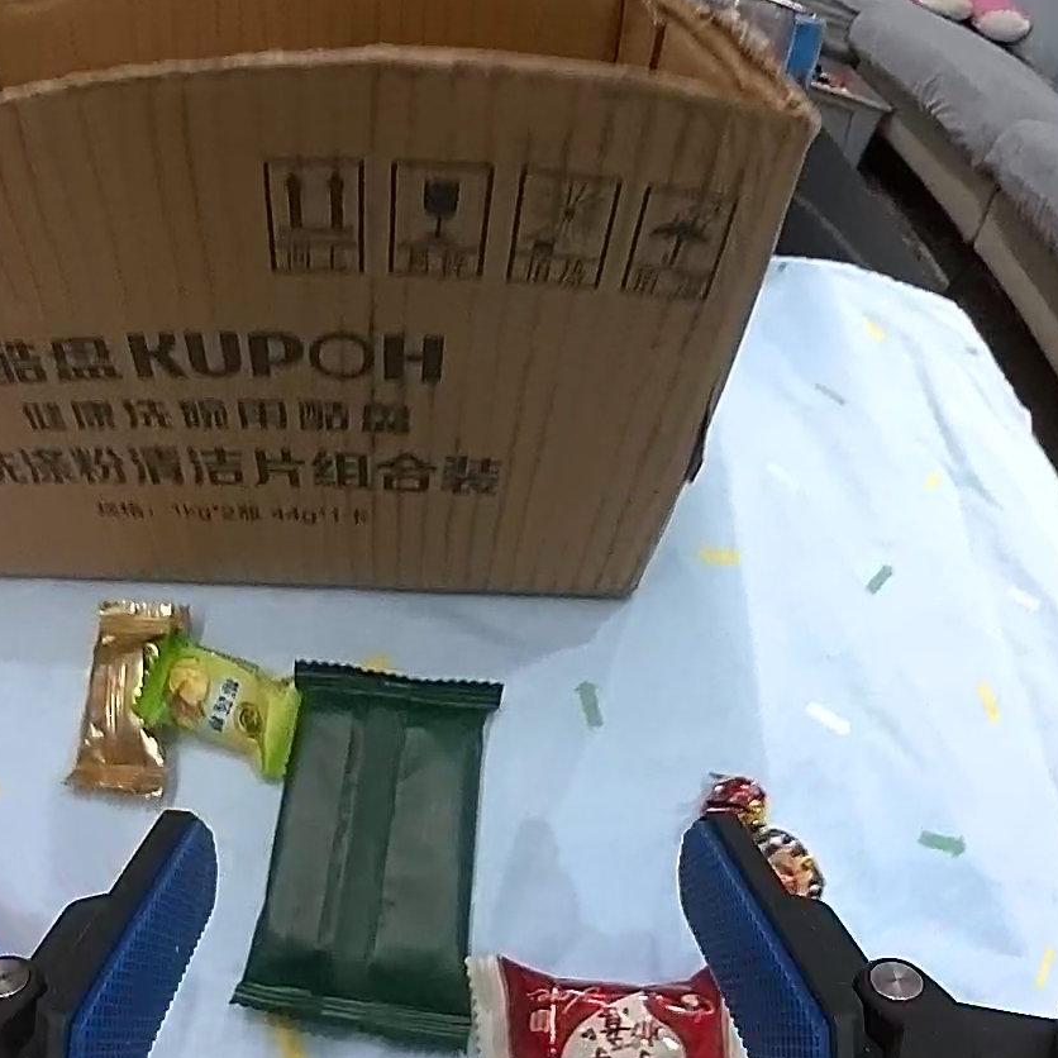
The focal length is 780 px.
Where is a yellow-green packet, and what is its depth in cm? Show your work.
Location: (222, 697)
Edges: (147, 671), (293, 736)
Size in pixels = sqrt((293 - 147)**2 + (736 - 671)**2) = 160 px
Physical size ~ 4.1 cm
Depth = focal length * physical size / size in pixels = 780 * 4.1 / 160 = 20.0 cm
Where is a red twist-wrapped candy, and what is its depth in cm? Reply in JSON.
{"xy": [538, 1029], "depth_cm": 14.9}
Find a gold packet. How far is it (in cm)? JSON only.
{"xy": [117, 749], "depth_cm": 18.6}
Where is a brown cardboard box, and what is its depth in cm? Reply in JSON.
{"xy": [342, 263], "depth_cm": 13.0}
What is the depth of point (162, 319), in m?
0.139
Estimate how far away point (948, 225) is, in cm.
110.7
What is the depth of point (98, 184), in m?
0.112
